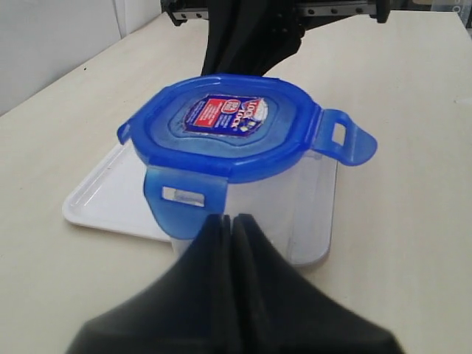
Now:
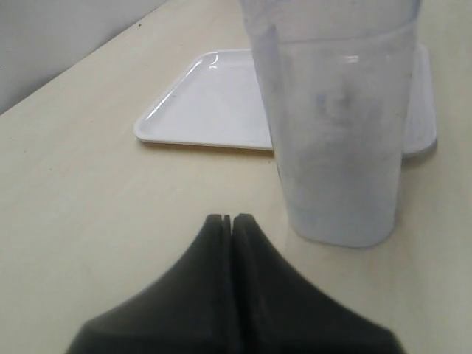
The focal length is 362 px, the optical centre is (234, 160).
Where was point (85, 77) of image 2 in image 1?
[20, 128]
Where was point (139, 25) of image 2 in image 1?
[84, 68]
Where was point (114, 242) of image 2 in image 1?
[31, 341]
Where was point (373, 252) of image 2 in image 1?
out of view
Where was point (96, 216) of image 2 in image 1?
[16, 308]
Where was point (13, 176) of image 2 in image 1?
out of view
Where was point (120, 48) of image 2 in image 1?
[61, 95]
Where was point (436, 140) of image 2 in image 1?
[328, 250]
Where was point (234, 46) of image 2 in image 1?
hidden
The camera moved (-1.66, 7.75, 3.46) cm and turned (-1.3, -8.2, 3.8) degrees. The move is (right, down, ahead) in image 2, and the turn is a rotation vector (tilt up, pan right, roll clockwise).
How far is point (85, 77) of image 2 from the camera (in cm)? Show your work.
In image 1: (20, 128)
Lens distortion: small
With the camera's turn undone = (20, 128) rotated by (1.3, 8.2, -3.8) degrees = (83, 134)
Parallax in y = 134 - 77 = 57 px
Pixels from centre = 134 - 160 = -26 px
Depth = (focal length * move down - pixels from centre * move ahead) / parallax = (362 * 7.75 - (-26) * 3.46) / 57 = (2805.5 - (-89.96)) / 57 = 2895.46 / 57 = 50.8 cm
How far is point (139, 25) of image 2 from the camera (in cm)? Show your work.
In image 1: (84, 68)
Lens distortion: small
With the camera's turn undone = (84, 68) rotated by (1.3, 8.2, -3.8) degrees = (135, 72)
Parallax in y = 72 - 25 = 47 px
Pixels from centre = 72 - 160 = -88 px
Depth = (focal length * move down - pixels from centre * move ahead) / parallax = (362 * 7.75 - (-88) * 3.46) / 47 = (2805.5 - (-304.48)) / 47 = 3109.98 / 47 = 66.2 cm
